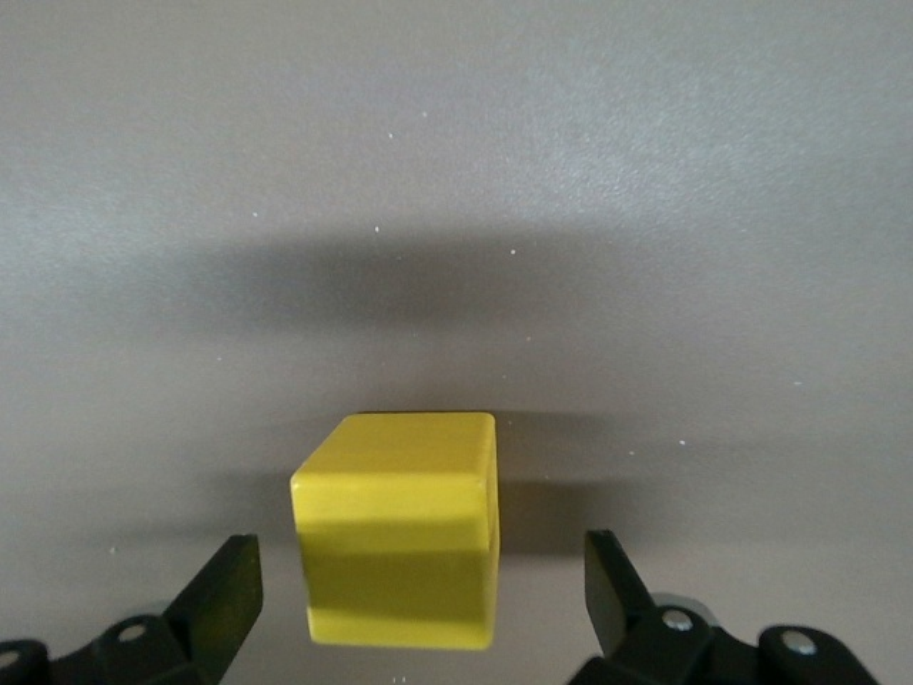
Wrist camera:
vertical error from the gripper axis to the block, wrist view (inches):
0.9 up
the block depth from viewpoint (inches):
5.5
